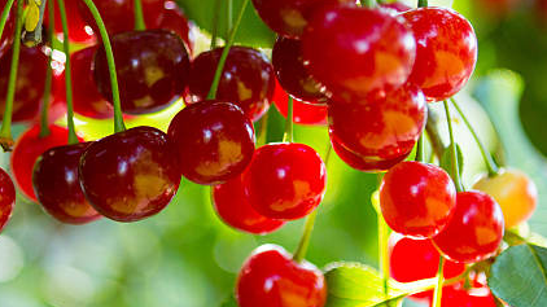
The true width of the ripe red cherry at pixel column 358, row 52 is 2.1 cm.
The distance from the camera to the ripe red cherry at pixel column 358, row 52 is 24.2 cm.
